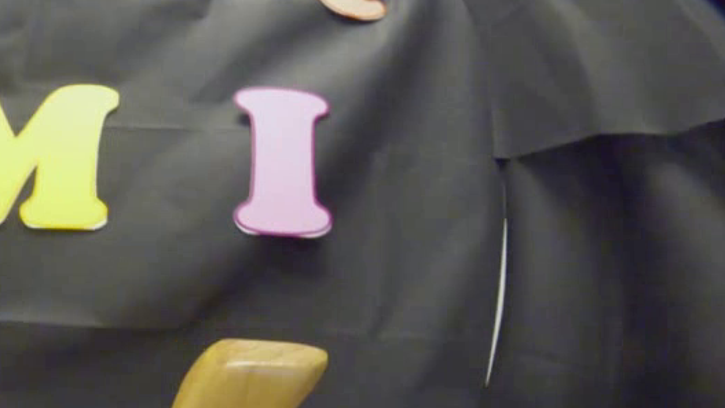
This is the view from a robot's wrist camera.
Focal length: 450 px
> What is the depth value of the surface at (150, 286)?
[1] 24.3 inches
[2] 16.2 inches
[1] 24.3 inches
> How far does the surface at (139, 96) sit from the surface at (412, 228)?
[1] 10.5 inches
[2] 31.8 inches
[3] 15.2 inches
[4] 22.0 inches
[4] 22.0 inches
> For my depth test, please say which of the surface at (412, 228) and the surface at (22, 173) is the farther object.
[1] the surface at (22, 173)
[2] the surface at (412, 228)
[2] the surface at (412, 228)
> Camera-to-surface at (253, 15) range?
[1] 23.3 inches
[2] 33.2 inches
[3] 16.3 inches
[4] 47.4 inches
[2] 33.2 inches
